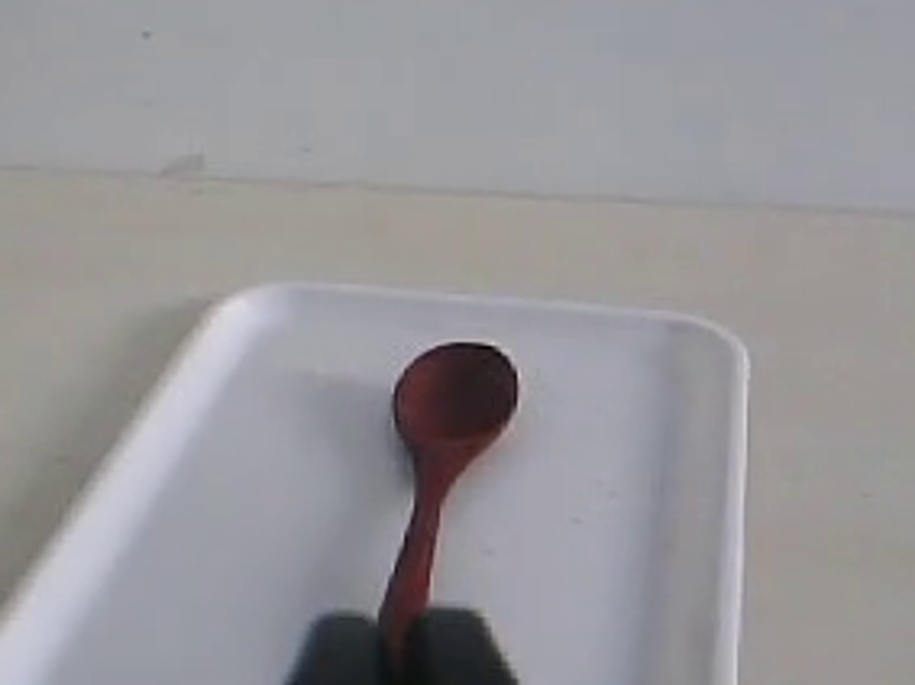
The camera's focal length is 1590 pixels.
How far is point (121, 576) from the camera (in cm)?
46.6
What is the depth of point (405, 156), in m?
0.703
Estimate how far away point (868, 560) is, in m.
0.471
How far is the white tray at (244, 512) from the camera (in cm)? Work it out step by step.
Physical span ≈ 19.7 cm
Opposite edges: (58, 531), (737, 599)
Span in the image = sqrt((737 - 58)^2 + (599 - 531)^2) = 682 px
Depth = focal length * physical span / span in the image = 1590 * 19.7 / 682 = 45.9 cm
